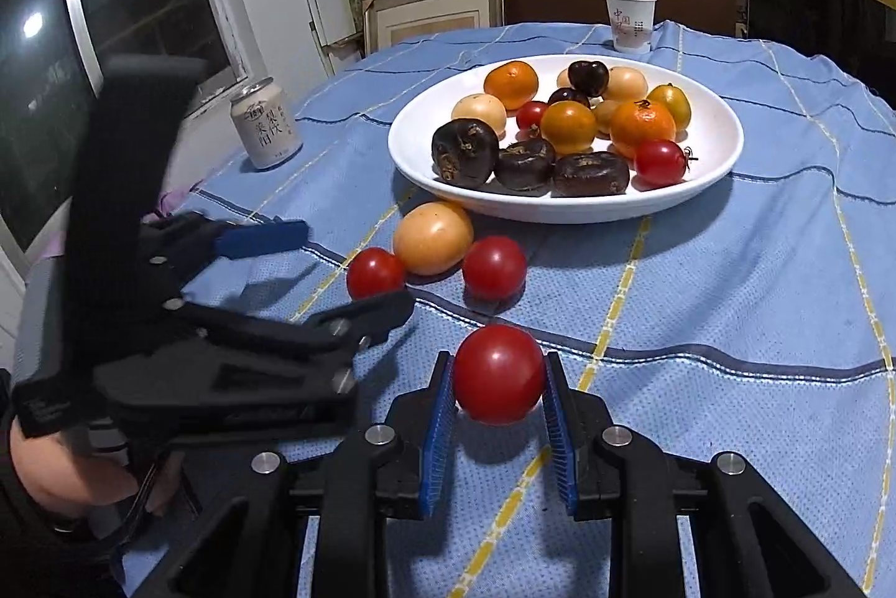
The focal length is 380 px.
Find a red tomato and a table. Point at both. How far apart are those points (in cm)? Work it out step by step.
Red tomato: at (499, 373), depth ≈ 10.9 cm
Table: at (778, 316), depth ≈ 14.9 cm
Gap in the image plane ≈ 13.5 cm
Depth gap = 14.9 - 10.9 = 4.0 cm
Straight-line distance = sqrt(gap in the image plane^2 + depth gap^2) = sqrt(13.5^2 + 4.0^2) = 14.1 cm
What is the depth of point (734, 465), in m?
0.061
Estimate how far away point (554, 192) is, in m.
0.224
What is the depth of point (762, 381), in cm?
12.9
